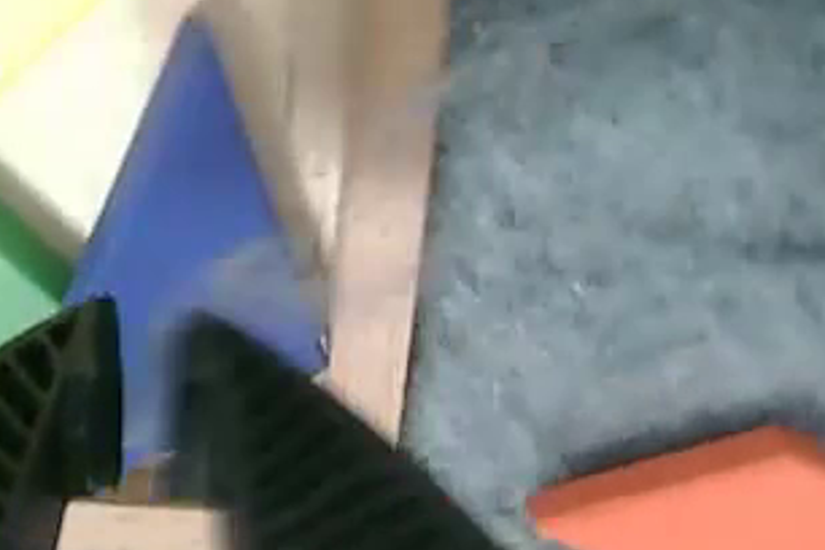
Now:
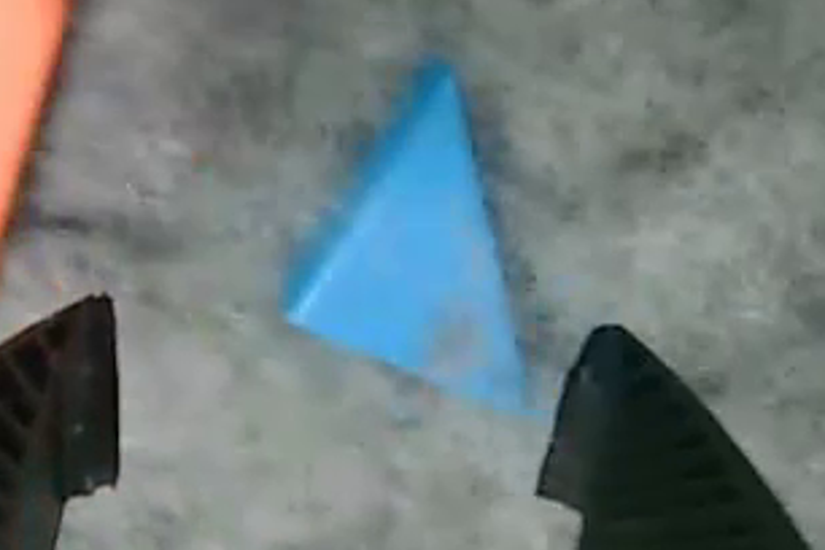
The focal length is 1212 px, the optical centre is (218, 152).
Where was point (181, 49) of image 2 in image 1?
out of view
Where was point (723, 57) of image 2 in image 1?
out of view
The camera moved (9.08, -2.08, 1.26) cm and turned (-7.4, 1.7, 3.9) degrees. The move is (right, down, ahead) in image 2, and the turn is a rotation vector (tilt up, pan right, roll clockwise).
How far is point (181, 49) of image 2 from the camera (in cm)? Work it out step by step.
In image 1: out of view, so can't triangulate
Estimated depth ≈ 13.0 cm
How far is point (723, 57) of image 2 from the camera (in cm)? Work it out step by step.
In image 1: out of view, so can't triangulate
Estimated depth ≈ 13.1 cm
